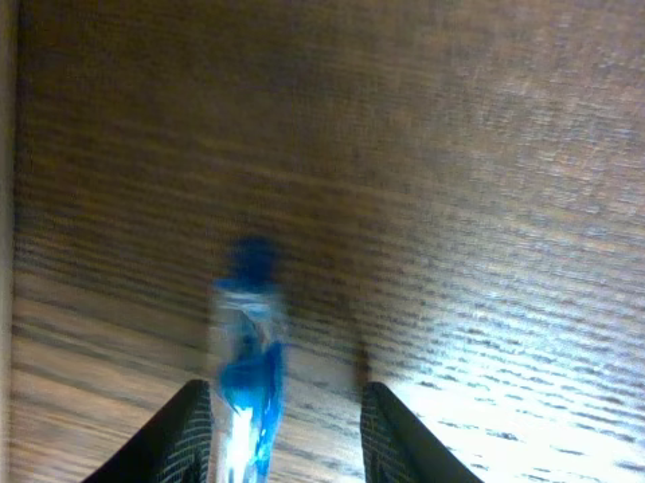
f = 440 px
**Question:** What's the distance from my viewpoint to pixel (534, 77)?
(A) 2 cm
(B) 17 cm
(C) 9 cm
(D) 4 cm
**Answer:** C

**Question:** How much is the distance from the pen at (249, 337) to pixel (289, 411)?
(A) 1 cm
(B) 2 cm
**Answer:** B

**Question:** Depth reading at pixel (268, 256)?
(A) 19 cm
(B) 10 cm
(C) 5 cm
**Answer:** B

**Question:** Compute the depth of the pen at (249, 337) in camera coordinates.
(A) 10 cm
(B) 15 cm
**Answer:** A

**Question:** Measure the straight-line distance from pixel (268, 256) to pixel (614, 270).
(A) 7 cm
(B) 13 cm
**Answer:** A

